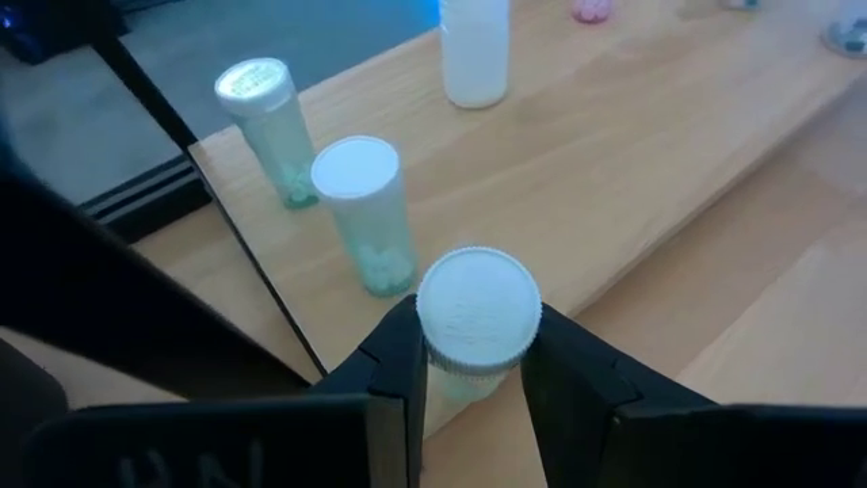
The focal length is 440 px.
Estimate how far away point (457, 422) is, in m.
0.187
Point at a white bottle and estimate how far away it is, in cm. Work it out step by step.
Location: (476, 49)
Edges: (442, 54), (508, 54)
Size in pixels = 508 - 442 = 66 px
Actual size ~ 3.3 cm
Depth = focal length * actual size / size in pixels = 440 * 3.3 / 66 = 22.0 cm
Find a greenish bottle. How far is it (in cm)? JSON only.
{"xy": [472, 326], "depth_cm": 9.1}
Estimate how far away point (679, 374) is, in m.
0.191
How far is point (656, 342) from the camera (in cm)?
20.0
